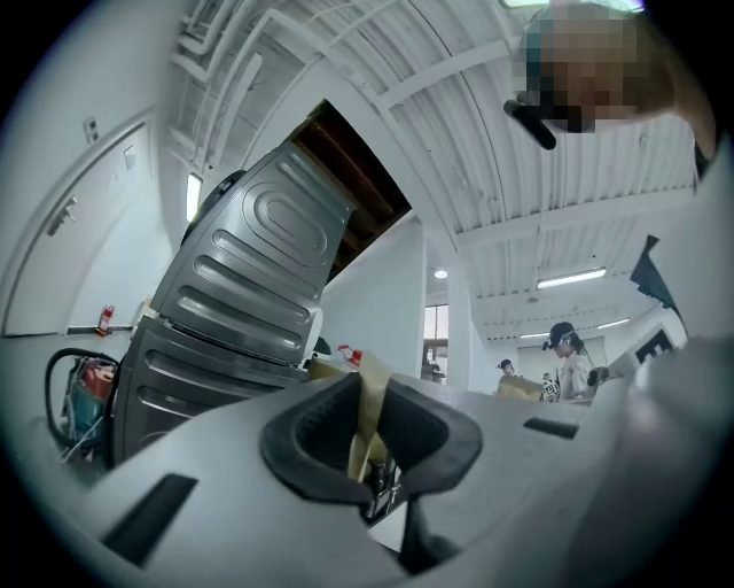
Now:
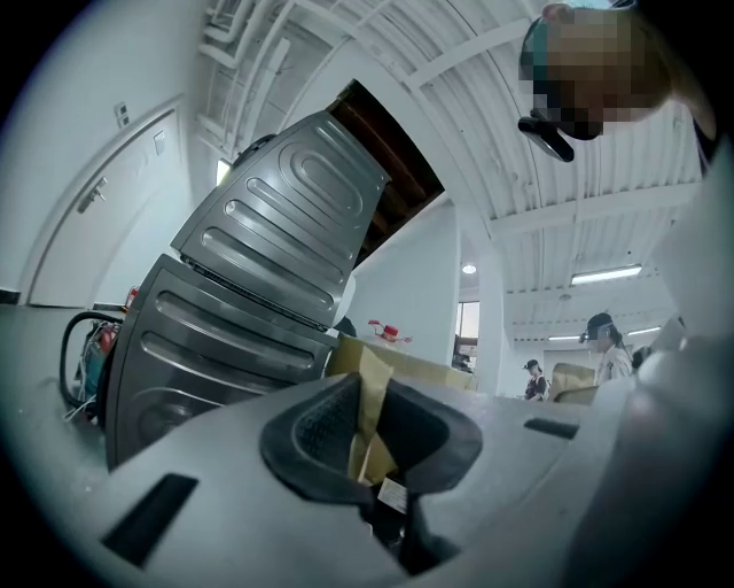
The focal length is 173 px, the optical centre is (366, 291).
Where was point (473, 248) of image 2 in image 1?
[440, 259]
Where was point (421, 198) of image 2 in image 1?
[389, 215]
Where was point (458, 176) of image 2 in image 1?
[424, 195]
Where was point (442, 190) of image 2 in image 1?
[409, 208]
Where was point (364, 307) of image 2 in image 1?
[336, 323]
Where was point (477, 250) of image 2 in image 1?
[444, 261]
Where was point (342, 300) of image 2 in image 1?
[309, 337]
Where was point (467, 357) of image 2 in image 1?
[436, 366]
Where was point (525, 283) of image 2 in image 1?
[493, 288]
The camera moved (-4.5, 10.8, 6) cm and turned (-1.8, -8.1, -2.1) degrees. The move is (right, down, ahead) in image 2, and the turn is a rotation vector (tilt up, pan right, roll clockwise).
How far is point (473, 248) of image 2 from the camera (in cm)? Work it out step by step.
Same point in image 1: (440, 259)
Lens distortion: too large to triangulate
Estimated depth ~ 205.9 cm
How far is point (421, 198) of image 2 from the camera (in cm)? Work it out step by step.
Same point in image 1: (389, 215)
Lens distortion: too large to triangulate
Estimated depth ~ 161.2 cm
